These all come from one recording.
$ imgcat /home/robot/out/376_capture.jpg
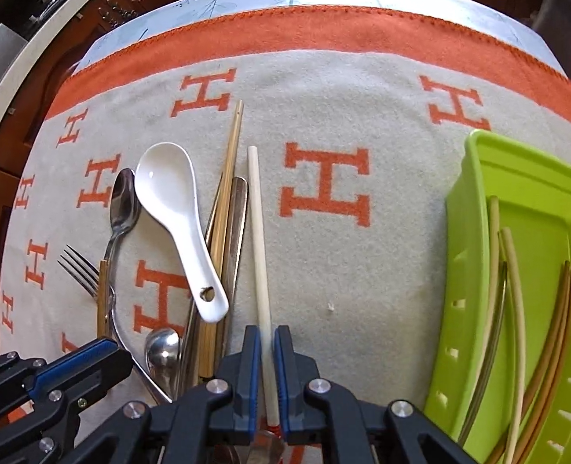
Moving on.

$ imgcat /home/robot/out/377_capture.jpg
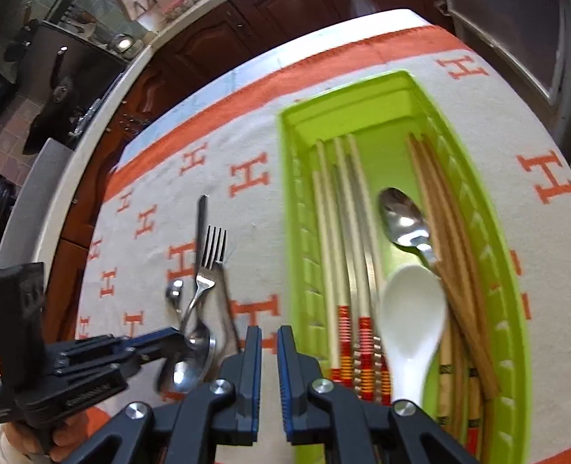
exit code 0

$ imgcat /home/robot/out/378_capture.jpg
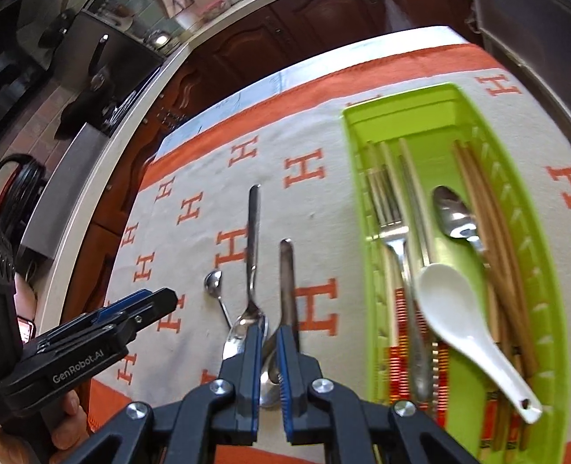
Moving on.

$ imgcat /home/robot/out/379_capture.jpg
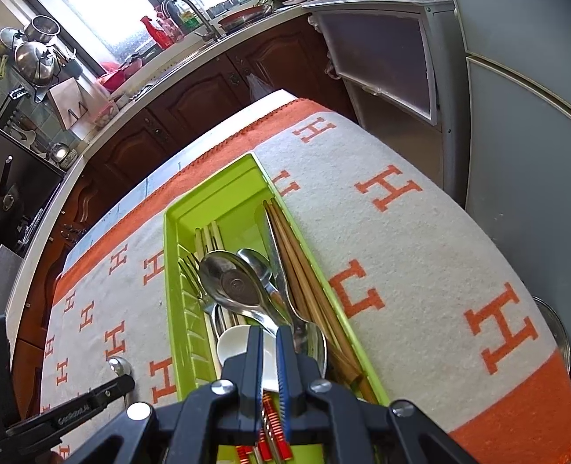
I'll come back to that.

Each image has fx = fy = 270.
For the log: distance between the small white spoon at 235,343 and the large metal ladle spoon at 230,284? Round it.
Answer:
approximately 2 in
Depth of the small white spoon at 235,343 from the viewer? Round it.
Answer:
approximately 7 in
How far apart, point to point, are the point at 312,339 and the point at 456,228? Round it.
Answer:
approximately 6 in
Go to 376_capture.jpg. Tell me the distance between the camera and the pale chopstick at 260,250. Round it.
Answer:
approximately 5 in
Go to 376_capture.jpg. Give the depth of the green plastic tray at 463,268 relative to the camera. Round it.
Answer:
approximately 4 in
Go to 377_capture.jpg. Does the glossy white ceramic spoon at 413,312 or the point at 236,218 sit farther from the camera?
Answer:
the point at 236,218
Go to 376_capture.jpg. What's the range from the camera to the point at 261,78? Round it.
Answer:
approximately 7 in
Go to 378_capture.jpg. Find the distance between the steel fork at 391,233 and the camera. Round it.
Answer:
approximately 7 in
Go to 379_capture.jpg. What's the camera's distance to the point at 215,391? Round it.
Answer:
approximately 3 in
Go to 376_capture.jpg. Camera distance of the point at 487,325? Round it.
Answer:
approximately 4 in
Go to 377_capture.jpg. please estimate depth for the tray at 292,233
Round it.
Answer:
approximately 6 in
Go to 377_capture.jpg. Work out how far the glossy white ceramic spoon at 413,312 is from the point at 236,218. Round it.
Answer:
approximately 7 in
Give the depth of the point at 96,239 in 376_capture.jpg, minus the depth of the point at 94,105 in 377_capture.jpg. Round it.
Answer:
-21 in
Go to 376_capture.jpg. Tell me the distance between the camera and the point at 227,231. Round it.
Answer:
approximately 6 in
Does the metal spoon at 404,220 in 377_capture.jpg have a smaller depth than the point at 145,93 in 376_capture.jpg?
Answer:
yep
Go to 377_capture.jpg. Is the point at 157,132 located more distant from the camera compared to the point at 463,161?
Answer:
yep
